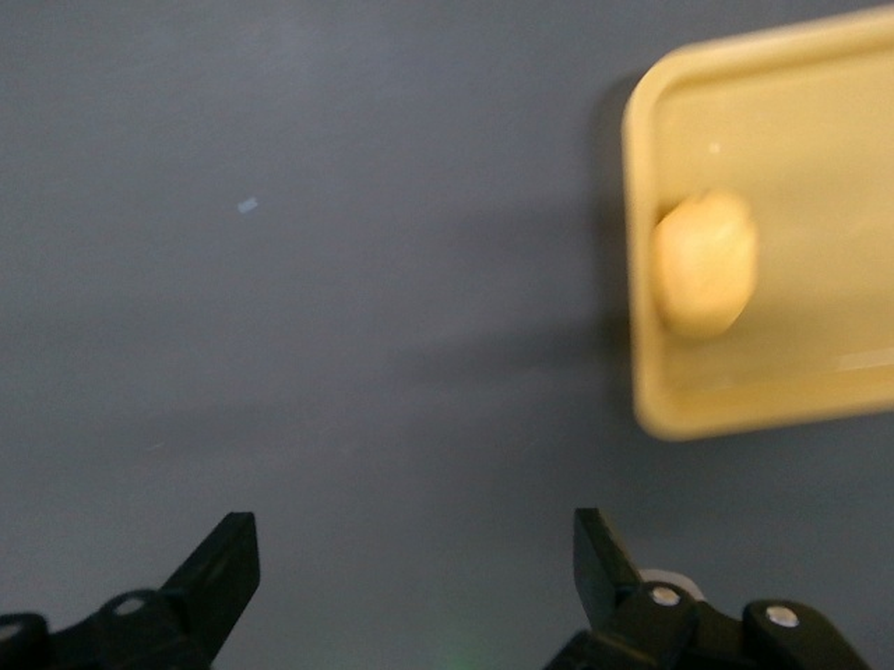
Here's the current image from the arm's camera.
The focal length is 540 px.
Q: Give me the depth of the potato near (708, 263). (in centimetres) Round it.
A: 33 cm
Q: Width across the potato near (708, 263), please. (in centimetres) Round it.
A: 6 cm
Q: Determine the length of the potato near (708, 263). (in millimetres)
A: 94 mm
